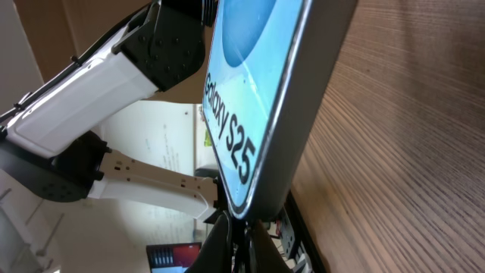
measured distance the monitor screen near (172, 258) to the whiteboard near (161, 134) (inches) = 61.7
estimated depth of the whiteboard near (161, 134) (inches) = 116.3
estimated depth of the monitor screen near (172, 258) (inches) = 69.0
